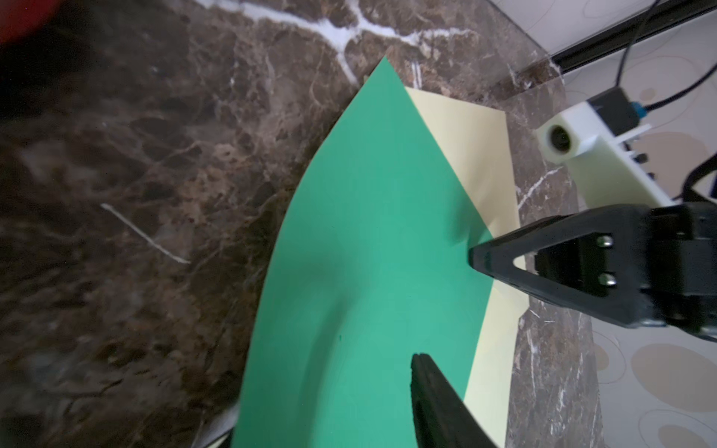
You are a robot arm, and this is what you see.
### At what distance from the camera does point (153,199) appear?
8.1cm

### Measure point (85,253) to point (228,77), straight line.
7.2cm

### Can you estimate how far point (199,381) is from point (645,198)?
25.2cm

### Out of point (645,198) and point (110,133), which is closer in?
point (110,133)

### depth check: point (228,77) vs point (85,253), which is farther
point (228,77)

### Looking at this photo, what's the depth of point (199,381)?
8.6cm

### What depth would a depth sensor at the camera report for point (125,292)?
7.5cm

